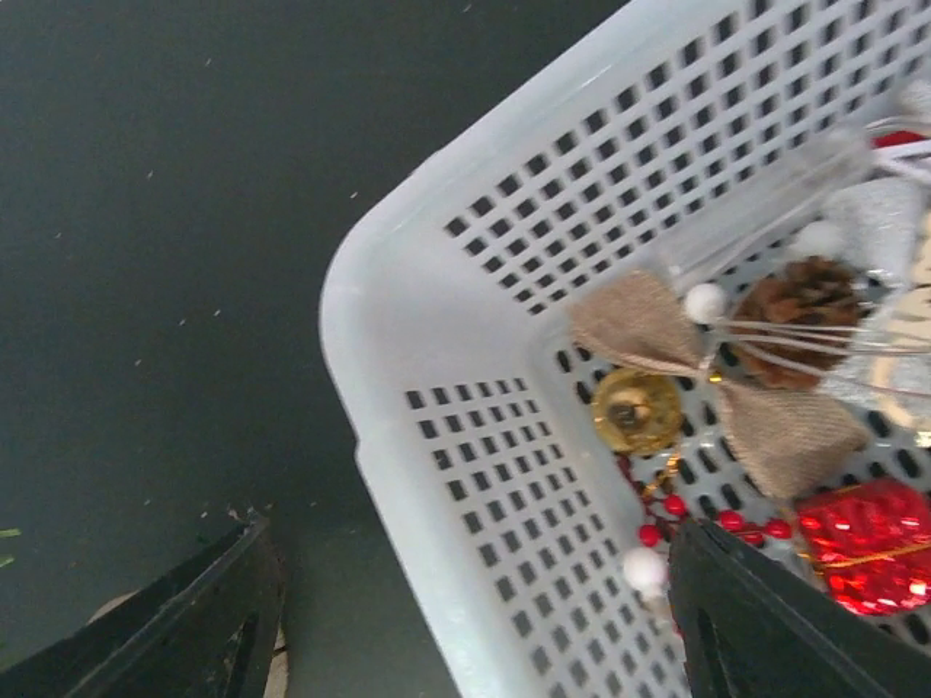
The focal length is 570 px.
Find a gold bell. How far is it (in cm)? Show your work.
Position in the image: (634, 403)
Endpoints: (592, 402), (680, 422)
Size in pixels = sqrt((680 - 592)^2 + (422 - 402)^2) = 90 px
Physical size ≈ 3.4 cm
Distance from the camera = focal length * physical size / size in pixels = 570 * 3.4 / 90 = 21.5 cm
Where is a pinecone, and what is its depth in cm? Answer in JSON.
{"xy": [812, 294], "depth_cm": 18.2}
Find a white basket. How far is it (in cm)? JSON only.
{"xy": [509, 509], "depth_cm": 18.5}
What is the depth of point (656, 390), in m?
0.225
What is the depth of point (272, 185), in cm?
32.9
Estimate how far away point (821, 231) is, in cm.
20.1
